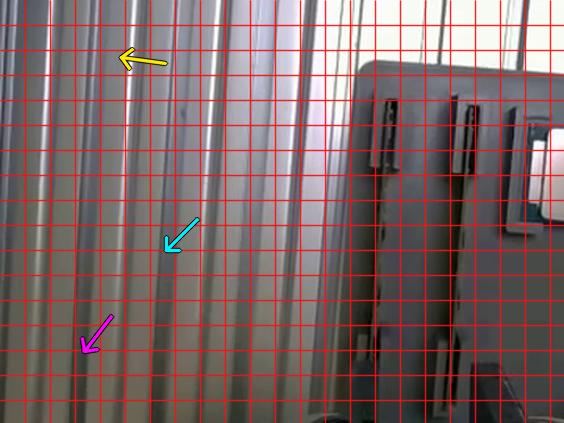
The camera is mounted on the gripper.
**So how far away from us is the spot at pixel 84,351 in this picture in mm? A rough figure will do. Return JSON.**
{"value_mm": 332}

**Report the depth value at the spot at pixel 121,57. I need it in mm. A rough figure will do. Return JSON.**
{"value_mm": 316}

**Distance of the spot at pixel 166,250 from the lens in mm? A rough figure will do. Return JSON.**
{"value_mm": 322}

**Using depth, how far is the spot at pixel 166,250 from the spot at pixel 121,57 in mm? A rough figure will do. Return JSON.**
{"value_mm": 96}

